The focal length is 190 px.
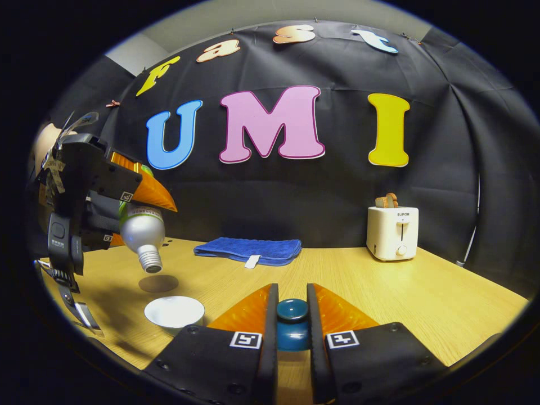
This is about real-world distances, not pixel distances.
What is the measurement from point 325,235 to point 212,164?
21.00 inches

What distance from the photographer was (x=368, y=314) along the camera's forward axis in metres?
0.20

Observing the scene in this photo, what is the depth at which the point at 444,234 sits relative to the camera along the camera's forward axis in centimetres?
46.7

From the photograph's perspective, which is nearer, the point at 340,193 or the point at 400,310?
the point at 400,310

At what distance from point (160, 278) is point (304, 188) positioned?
552mm

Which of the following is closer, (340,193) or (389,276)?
(389,276)

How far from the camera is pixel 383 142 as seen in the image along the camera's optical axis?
505mm

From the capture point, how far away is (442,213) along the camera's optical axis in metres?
0.46

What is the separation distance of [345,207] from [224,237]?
19.96 inches

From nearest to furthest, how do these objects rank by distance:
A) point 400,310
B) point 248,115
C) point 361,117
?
point 400,310, point 361,117, point 248,115

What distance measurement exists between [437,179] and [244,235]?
2.689ft

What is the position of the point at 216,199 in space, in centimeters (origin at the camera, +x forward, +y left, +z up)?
(70.0, 21.4, 1.2)

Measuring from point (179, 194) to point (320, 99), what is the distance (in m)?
0.72

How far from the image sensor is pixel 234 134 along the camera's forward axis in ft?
2.04

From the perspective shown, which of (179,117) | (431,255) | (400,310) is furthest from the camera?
(179,117)

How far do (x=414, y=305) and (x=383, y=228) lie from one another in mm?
275

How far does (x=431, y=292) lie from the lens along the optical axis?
195mm

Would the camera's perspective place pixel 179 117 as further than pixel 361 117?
Yes

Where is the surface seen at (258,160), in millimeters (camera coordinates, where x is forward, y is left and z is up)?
(630, 44, 170)

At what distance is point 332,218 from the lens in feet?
2.04

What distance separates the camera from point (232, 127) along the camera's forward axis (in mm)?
617

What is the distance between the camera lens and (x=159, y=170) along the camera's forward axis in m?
0.72

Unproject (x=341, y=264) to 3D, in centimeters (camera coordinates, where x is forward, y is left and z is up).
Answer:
(45.5, -19.9, -20.2)
